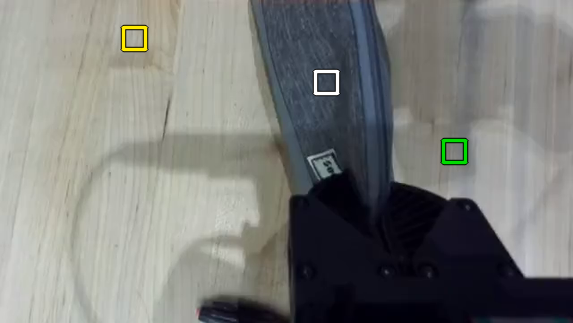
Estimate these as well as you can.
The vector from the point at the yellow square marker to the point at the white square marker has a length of 0.16 m.
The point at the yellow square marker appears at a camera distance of 0.25 m.
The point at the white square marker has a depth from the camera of 0.19 m.
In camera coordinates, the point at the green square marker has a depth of 0.27 m.
